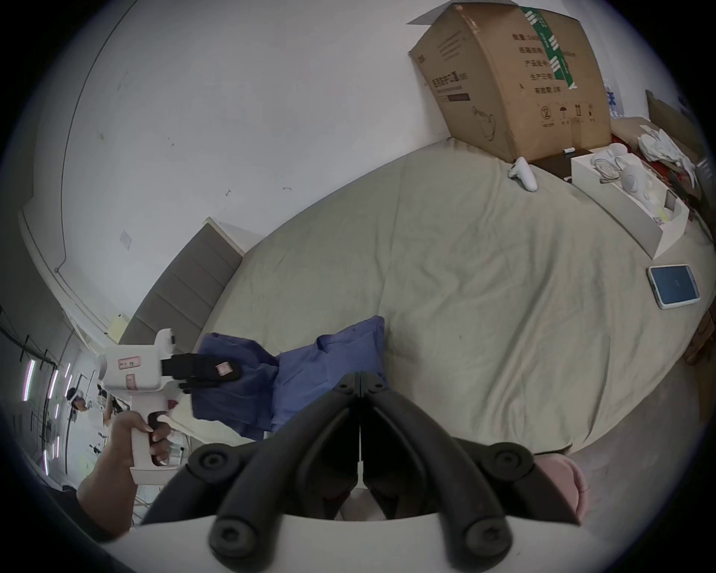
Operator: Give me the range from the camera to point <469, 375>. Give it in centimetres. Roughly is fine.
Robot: 22
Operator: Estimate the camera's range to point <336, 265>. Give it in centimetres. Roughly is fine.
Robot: 54
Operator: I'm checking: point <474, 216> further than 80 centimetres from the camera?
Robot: No.
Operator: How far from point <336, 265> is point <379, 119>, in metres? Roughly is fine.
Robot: 0.84
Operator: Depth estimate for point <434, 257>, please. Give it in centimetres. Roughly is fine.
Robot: 38
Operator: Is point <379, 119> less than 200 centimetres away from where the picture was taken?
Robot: Yes.
